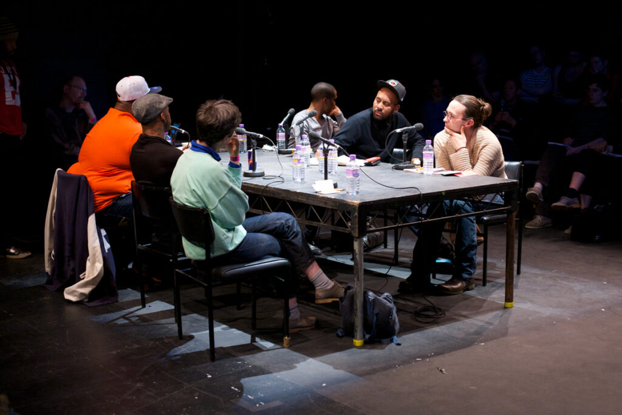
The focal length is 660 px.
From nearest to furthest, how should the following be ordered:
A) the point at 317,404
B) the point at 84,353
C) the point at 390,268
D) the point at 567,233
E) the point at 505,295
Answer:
1. the point at 317,404
2. the point at 84,353
3. the point at 505,295
4. the point at 390,268
5. the point at 567,233

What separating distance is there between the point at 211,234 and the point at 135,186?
33.7 inches

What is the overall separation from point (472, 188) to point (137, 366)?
1.98 meters

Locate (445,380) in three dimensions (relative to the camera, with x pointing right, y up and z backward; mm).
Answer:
(607, -781, -2992)

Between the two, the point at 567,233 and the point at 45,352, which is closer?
the point at 45,352

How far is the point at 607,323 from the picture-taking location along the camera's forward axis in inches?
147

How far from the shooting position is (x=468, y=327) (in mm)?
3684

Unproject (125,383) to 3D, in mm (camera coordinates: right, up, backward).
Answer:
(-840, -797, -3002)

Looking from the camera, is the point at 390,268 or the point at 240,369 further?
the point at 390,268

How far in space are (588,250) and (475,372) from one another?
2.82 m

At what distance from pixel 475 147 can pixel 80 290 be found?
272 centimetres

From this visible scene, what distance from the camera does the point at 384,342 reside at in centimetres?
344

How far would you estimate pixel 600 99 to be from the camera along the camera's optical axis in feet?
21.2

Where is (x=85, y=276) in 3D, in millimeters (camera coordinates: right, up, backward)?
(-1441, -438, -4238)

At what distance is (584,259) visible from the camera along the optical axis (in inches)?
202

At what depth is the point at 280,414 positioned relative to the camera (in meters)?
2.68

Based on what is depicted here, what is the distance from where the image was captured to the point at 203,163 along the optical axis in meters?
3.14

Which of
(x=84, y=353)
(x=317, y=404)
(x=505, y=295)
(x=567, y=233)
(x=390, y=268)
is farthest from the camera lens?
(x=567, y=233)

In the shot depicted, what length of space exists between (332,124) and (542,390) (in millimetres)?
3558

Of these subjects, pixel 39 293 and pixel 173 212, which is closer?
pixel 173 212

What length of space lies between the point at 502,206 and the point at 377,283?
100 cm

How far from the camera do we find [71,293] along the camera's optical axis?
4211 millimetres

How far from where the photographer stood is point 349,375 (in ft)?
10.0
